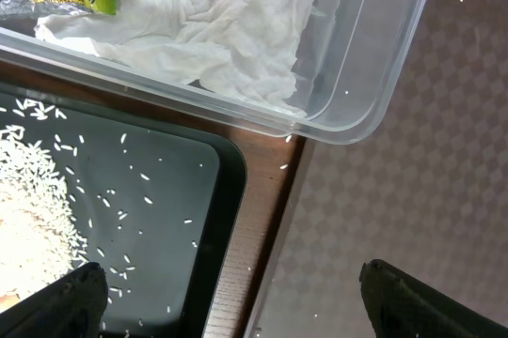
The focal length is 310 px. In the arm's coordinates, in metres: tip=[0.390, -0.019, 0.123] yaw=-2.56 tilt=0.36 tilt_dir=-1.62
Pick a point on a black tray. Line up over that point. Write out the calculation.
Black tray: at (210, 221)
Where the gripper would land: (191, 187)
Error right in the image ≈ 0.013 m
Error up in the image ≈ -0.027 m
Image right, in the arm's axes = (cos(yaw), sin(yaw)) = (cos(-2.56), sin(-2.56)) = (-0.836, -0.549)
Image up, in the arm's axes = (-sin(yaw), cos(yaw)) = (0.549, -0.836)
Move = error right * image right + error up * image up = 0.013 * (-0.836, -0.549) + (-0.027) * (0.549, -0.836) = (-0.026, 0.015) m
Target = tip + move = (0.390, -0.019) + (-0.026, 0.015) = (0.364, -0.004) m
Length of the move = sqrt((-0.026)^2 + 0.015^2) = 0.030 m
Lined up already (within 0.02 m)? 0.030 >= 0.02, so no
